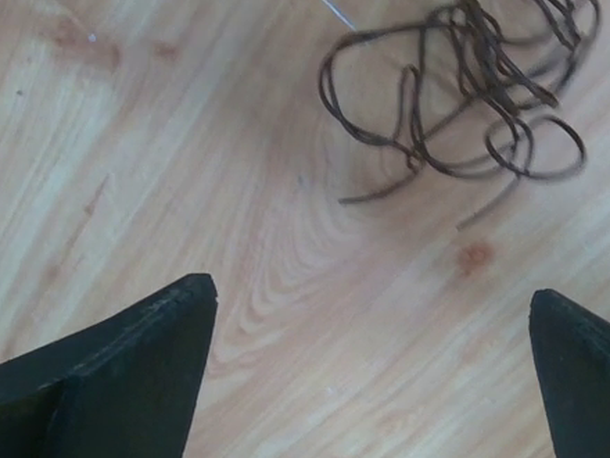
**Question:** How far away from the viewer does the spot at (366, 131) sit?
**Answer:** 22.2 centimetres

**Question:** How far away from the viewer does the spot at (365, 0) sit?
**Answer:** 20.2 centimetres

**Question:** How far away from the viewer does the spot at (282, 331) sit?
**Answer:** 26.8 centimetres

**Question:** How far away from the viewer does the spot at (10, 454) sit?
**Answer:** 7.3 centimetres

